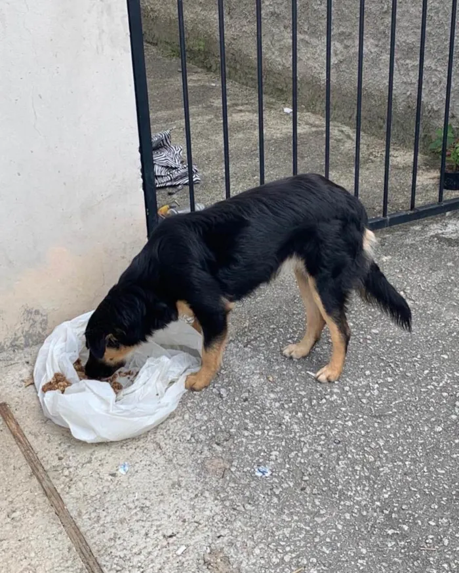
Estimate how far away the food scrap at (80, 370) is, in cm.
340.6
